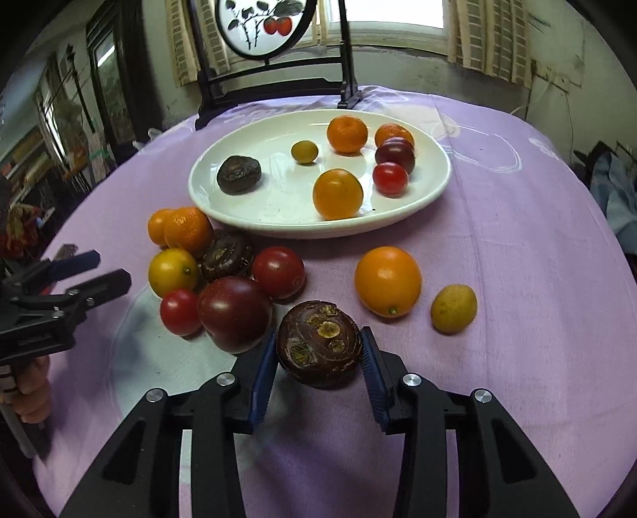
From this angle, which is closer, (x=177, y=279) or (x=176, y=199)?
(x=177, y=279)

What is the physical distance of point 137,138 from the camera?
1.061 metres

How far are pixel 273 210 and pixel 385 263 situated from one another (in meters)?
0.113

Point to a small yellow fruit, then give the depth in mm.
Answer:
(453, 308), 113 mm

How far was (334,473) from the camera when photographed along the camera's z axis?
0.087 m

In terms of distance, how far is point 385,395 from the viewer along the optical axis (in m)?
0.072

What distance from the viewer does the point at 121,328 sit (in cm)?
14.6

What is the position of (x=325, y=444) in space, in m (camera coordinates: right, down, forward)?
(0.002, 0.083, 0.097)

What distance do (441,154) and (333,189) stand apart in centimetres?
13.3

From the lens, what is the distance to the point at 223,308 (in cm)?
11.6

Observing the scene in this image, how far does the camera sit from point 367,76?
78.2cm

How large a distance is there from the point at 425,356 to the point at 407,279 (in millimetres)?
44

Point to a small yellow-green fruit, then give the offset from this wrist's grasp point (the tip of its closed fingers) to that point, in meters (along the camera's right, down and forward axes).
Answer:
(304,152), offset (-0.017, -0.159, 0.103)

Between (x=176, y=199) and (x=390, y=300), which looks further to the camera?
(x=176, y=199)

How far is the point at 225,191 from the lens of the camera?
0.702 feet

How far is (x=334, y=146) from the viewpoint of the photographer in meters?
0.245

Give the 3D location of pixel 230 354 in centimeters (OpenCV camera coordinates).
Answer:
(-5.2, 4.9, 13.1)

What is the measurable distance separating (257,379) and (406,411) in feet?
0.169

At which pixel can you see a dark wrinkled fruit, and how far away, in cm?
[239, 174], 20.1 cm

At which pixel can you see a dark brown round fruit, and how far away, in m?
(318, 344), 0.103 m

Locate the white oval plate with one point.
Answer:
[432, 187]

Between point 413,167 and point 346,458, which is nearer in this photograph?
point 346,458
